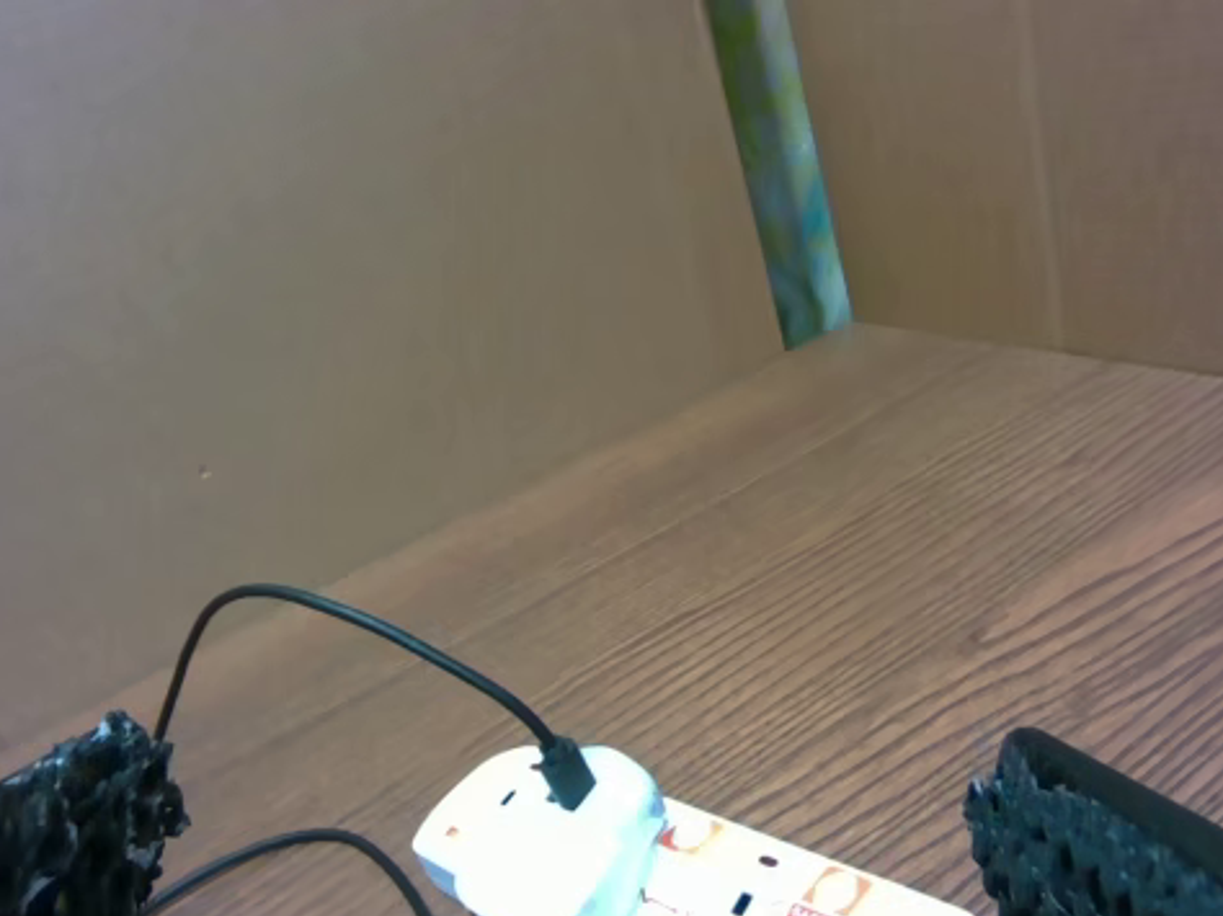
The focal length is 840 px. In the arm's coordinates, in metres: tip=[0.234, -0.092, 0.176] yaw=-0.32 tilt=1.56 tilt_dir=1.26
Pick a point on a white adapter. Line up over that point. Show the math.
White adapter: at (548, 865)
Going straight down, the gripper lands: below the image
Offset right in the image ≈ -0.062 m
Offset up in the image ≈ 0.111 m
Image right, in the arm's axes = (cos(yaw), sin(yaw)) = (cos(-0.32), sin(-0.32)) = (0.949, -0.315)
Image up, in the arm's axes = (-sin(yaw), cos(yaw)) = (0.315, 0.949)
Move = offset right × image right + offset up × image up = -0.062 × (0.949, -0.315) + 0.111 × (0.315, 0.949) = (-0.024, 0.125) m
Goal = tip + move = (0.234, -0.092) + (-0.024, 0.125) = (0.210, 0.033) m
Length of the move = √((-0.024)² + 0.125²) = 0.127 m
Lined up to begin with (within 0.02 m)? 0.127 ≥ 0.02, so no
